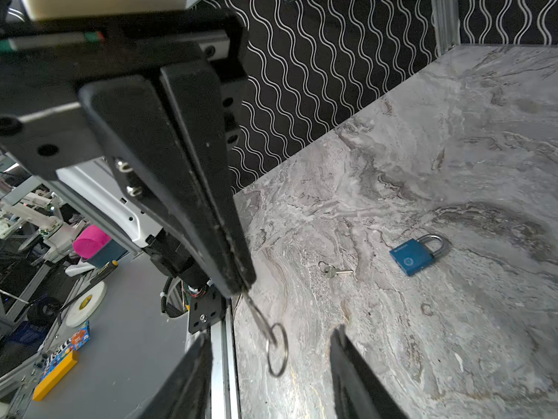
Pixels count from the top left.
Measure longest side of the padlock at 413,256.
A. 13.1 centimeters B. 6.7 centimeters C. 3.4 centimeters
B
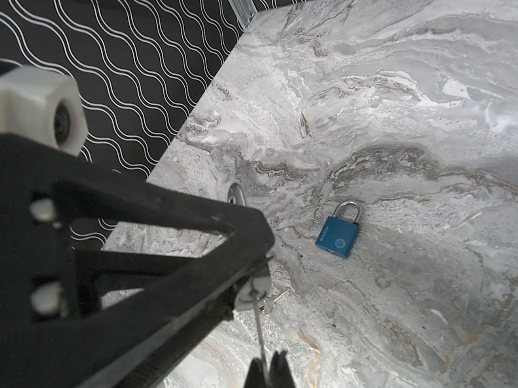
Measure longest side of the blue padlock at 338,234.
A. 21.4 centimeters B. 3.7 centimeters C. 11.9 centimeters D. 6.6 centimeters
D
